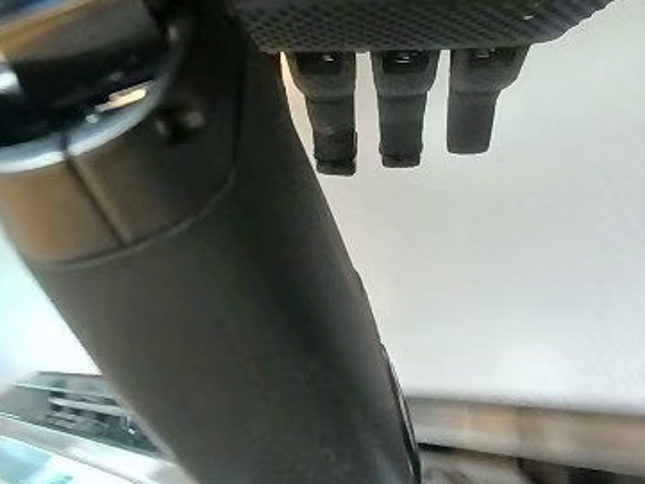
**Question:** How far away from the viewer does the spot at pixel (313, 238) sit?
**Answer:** approximately 7.3 cm

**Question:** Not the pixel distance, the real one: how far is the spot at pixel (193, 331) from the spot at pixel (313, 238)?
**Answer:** approximately 1.9 cm

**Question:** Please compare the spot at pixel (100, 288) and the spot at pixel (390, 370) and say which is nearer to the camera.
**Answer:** the spot at pixel (100, 288)

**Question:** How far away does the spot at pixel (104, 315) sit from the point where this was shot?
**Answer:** approximately 6.6 cm

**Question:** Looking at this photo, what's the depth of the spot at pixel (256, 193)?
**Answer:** approximately 6.3 cm

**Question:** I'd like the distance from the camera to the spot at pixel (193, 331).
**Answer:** approximately 6.7 cm

